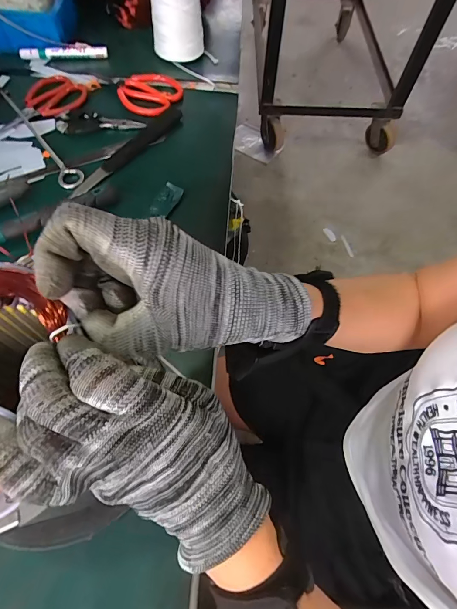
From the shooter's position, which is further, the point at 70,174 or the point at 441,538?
the point at 70,174

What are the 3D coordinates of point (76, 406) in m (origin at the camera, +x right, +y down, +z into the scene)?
(-0.064, 0.043, 0.142)

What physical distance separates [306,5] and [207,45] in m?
1.99

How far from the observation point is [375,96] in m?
1.86

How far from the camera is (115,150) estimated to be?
480 mm

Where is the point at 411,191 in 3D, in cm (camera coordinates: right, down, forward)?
(84.5, -52.1, 156.4)

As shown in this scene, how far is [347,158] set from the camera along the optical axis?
1497 mm

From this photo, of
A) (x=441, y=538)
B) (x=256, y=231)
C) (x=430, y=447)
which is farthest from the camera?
(x=256, y=231)

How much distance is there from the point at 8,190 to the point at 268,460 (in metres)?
0.48

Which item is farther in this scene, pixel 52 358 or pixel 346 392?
pixel 346 392

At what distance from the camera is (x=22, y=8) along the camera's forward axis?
53.1cm

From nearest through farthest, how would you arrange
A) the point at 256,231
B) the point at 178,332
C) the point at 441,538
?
the point at 178,332 < the point at 441,538 < the point at 256,231

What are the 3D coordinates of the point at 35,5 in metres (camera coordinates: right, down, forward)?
(-0.302, -0.469, 0.531)

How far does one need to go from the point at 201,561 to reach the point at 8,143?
569 millimetres

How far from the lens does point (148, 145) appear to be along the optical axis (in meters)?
0.49

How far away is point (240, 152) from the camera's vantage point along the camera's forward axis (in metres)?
1.54

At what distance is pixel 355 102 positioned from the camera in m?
1.89

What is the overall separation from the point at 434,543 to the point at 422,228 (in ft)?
4.69

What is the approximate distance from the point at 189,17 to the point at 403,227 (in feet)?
3.83

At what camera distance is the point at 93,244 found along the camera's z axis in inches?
6.45

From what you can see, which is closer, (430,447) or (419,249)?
(430,447)

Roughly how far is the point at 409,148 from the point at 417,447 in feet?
5.48

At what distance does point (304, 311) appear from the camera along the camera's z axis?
0.21 metres
